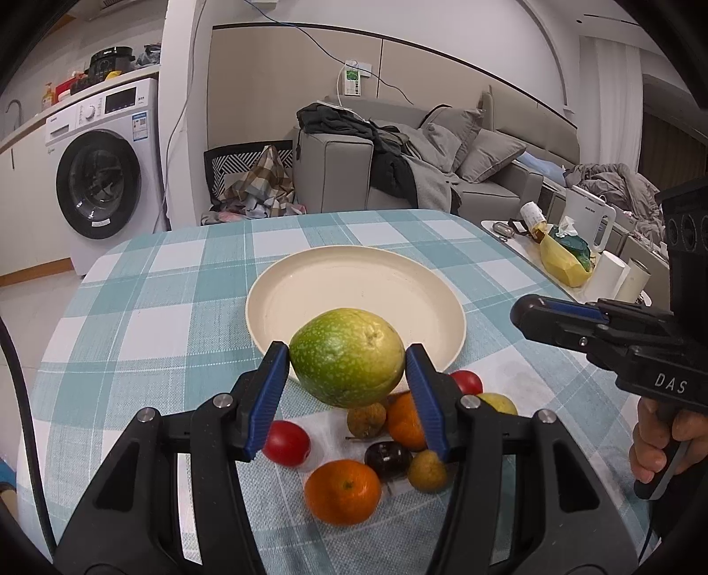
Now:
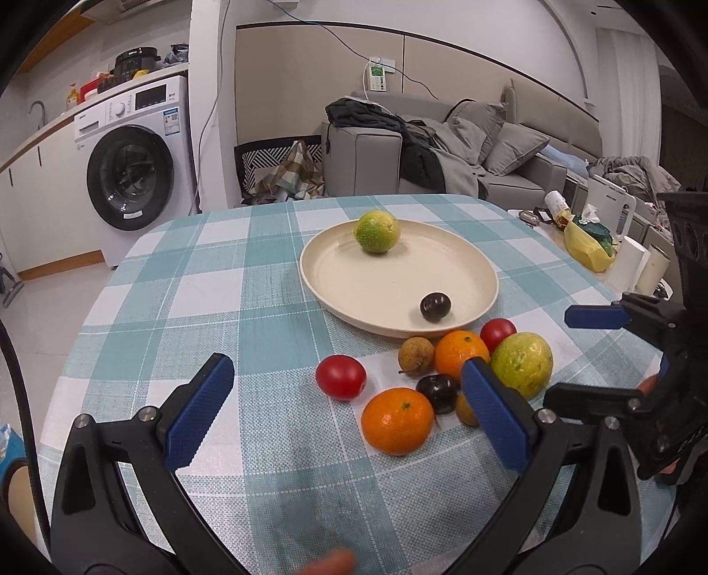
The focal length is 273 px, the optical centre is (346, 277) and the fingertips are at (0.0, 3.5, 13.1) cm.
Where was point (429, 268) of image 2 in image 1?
[390, 305]
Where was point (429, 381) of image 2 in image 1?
[379, 450]
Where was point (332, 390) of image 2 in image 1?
[275, 457]
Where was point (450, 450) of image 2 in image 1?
[401, 515]
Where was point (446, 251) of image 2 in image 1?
[411, 282]
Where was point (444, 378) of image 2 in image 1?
[394, 448]
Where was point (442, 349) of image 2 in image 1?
[395, 414]
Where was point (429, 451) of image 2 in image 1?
[379, 517]
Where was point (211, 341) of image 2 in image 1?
[157, 390]
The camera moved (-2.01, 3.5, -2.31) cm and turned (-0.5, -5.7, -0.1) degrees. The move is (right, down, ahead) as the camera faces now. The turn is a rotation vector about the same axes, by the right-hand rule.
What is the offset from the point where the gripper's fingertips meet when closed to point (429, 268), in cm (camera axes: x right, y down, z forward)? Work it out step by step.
In image 1: (390, 305)
Lens distortion: small
With the camera's turn undone = (390, 305) rotated by (0.5, 5.7, 0.1) degrees = (418, 303)
Parallax in y = 303 − 268 = 35 px
Pixels from centre = 303 − 277 = 26 px
Depth = (focal length × move down − pixels from centre × move ahead) / parallax = (273 × 3.5 − 26 × (-2.31)) / 35 = (955.5 − (-60.06)) / 35 = 1015.56 / 35 = 29.0 cm
Right of the camera ≈ 9.2 cm
Down from the camera ≈ -1.0 cm
Offset = (right, down, depth) − fingertips = (9.2, -1.0, 29.0) − (0.0, 3.5, 13.1) = (9.2, -4.5, 15.9) cm
Is that point where the fingertips would close? no
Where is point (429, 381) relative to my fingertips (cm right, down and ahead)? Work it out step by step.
In image 1: (379, 450)
Lens distortion: too large to triangulate
Depth ≈ 15.5 cm
Right of the camera ≈ 5.2 cm
Down from the camera ≈ 6.5 cm
Offset = (right, down, depth) − fingertips = (5.2, 6.5, 15.5) − (0.0, 3.5, 13.1) = (5.2, 3.0, 2.4) cm
Is that point where the fingertips would close? no
